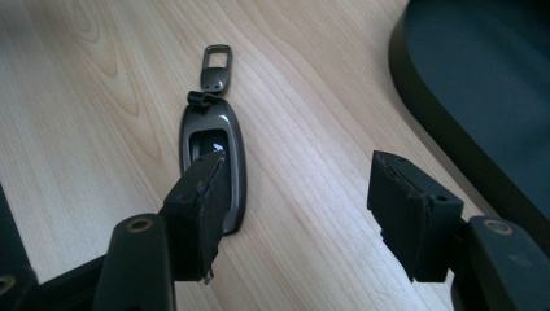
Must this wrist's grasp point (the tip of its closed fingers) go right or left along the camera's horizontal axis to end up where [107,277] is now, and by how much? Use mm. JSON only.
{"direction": "left", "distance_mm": 40}

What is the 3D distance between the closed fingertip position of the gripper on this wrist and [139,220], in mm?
61

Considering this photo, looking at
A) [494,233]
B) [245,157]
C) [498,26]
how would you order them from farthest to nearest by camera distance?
[498,26] > [245,157] > [494,233]

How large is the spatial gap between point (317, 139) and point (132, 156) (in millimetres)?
128

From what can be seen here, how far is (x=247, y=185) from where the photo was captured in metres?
0.187

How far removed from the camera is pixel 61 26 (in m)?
0.225

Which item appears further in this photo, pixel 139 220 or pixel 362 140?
pixel 362 140

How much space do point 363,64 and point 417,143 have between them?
0.070m

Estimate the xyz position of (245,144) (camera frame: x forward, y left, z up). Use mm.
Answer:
(195, 20, 7)

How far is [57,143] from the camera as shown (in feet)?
0.648

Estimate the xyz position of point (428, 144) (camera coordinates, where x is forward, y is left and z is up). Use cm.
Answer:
(19.4, -10.6, 0.7)

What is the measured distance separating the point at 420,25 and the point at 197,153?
19.7 cm

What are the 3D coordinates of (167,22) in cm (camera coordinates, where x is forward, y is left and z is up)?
(22.5, 8.6, 10.7)

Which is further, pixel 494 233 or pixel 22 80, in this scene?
pixel 22 80

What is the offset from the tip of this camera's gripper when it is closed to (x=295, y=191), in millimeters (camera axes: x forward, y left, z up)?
(74, -5, -17)

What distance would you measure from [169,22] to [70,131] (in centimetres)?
11.1

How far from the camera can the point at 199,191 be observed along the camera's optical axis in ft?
0.243

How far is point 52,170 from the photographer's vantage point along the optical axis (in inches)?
7.56

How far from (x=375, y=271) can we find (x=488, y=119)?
134 millimetres

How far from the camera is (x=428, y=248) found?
63 mm

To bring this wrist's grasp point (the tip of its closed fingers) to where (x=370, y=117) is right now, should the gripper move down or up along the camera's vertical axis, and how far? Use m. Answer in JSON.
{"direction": "up", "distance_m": 0.033}

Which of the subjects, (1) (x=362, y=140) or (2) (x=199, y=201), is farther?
(1) (x=362, y=140)

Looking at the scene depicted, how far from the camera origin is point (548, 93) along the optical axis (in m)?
0.203

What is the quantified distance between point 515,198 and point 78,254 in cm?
26.7

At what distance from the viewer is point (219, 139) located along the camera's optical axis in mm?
182

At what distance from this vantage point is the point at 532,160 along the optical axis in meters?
0.189

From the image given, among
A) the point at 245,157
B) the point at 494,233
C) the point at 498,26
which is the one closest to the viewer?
the point at 494,233
